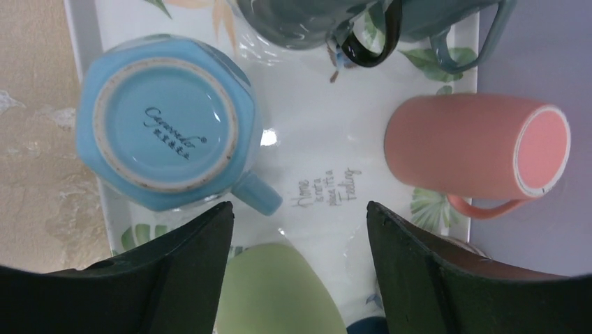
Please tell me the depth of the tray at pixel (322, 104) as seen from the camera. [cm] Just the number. 23.9
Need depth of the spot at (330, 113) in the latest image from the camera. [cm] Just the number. 24.3
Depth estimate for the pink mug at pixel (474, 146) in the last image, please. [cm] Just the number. 19.0
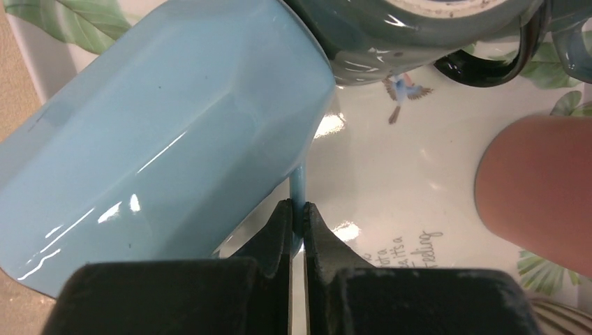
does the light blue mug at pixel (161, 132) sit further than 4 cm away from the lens Yes.
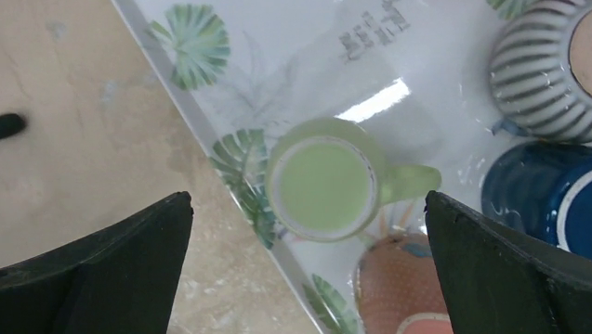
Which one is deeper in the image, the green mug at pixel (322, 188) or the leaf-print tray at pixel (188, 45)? leaf-print tray
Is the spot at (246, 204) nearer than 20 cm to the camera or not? No.
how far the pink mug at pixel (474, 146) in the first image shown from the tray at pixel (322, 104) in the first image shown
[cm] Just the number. 11.1
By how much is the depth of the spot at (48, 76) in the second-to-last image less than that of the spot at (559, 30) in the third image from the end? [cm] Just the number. 8.2
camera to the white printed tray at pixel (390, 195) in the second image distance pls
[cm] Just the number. 18.1
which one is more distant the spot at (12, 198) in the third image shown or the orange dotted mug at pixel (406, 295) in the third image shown spot at (12, 198) in the third image shown
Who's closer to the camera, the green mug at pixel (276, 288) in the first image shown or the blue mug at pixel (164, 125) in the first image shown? blue mug
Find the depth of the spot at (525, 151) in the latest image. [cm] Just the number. 28.1
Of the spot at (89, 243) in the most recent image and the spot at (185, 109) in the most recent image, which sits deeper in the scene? spot at (185, 109) in the most recent image
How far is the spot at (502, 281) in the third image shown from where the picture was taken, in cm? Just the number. 9.0
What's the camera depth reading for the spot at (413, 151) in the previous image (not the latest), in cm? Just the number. 17.7
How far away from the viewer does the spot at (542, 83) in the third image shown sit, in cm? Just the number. 23.2
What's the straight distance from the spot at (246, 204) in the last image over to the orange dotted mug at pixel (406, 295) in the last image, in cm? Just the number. 13.9
